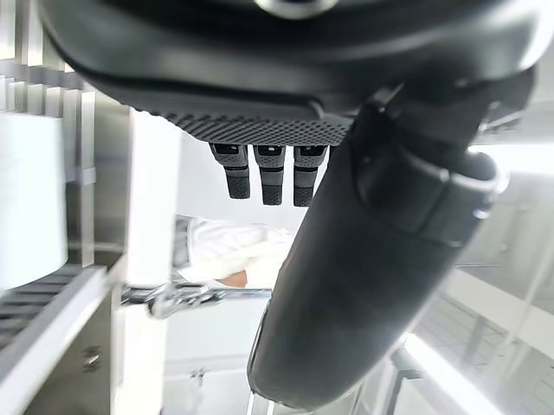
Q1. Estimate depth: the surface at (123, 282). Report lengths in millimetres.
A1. 416 millimetres.

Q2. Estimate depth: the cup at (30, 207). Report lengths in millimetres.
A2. 181 millimetres.

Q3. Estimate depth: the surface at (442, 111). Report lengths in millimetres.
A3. 45 millimetres.

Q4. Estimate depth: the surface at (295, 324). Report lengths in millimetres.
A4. 65 millimetres.

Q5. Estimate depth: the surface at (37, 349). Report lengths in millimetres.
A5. 200 millimetres.

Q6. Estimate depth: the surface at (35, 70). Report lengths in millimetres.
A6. 212 millimetres.

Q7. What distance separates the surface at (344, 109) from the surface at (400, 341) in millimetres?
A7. 54 millimetres.

